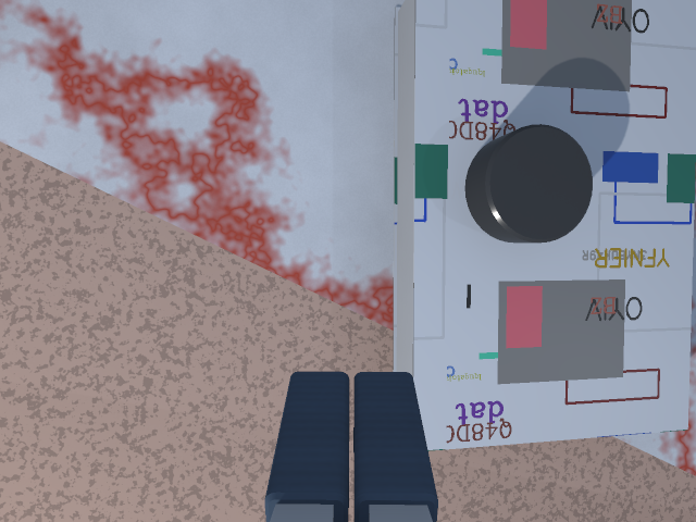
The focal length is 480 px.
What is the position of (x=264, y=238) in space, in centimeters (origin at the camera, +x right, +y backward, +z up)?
(-3.8, -21.6, 1.0)

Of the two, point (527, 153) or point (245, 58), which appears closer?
point (527, 153)

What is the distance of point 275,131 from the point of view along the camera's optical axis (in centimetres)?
21.5

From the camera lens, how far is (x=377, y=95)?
22.3 centimetres

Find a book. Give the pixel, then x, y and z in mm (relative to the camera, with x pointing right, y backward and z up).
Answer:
(579, 294), at (102, -210, -15)

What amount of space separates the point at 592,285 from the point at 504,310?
4.3 cm

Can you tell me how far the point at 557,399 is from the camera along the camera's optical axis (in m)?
0.210

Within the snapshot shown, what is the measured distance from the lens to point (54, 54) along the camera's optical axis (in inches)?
7.79

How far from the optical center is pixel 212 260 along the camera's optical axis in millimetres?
213

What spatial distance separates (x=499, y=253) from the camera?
20.3 centimetres

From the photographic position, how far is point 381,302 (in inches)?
8.93

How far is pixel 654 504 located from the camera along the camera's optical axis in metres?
0.259

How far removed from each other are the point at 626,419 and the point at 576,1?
186 millimetres

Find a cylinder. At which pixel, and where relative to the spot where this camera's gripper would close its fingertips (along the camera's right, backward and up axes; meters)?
[530, 185], offset (0.069, -0.106, 0.052)

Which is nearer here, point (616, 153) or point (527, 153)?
point (527, 153)

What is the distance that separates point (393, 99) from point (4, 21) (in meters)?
0.165

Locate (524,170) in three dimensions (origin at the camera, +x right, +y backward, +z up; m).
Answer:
(0.067, -0.181, 0.034)

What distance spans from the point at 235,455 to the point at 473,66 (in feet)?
0.654
